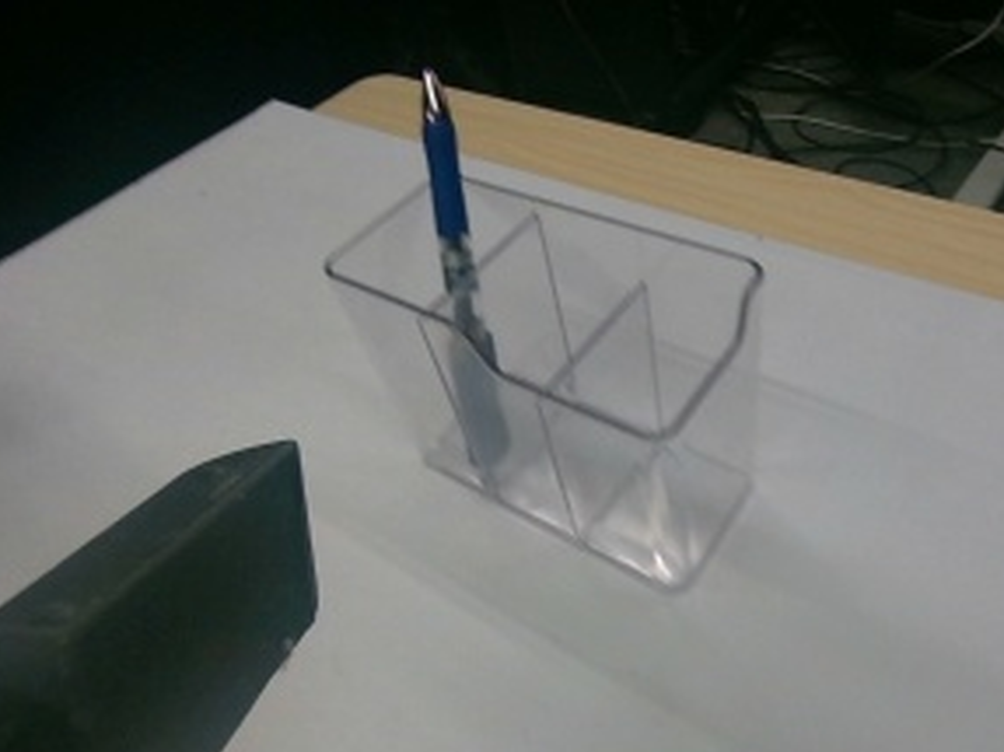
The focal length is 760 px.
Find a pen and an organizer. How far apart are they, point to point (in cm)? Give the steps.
Pen: pixel (477, 400), depth ≈ 24.1 cm
Organizer: pixel (589, 428), depth ≈ 20.8 cm
Offset in the image plane ≈ 3.7 cm
Depth offset = 24.1 − 20.8 = 3.3 cm
Distance = √(offset in the image plane² + depth offset²) = √(3.7² + 3.3²) = 5.0 cm
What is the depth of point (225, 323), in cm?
39.8
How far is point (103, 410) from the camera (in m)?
0.36
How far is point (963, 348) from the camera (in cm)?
32.2
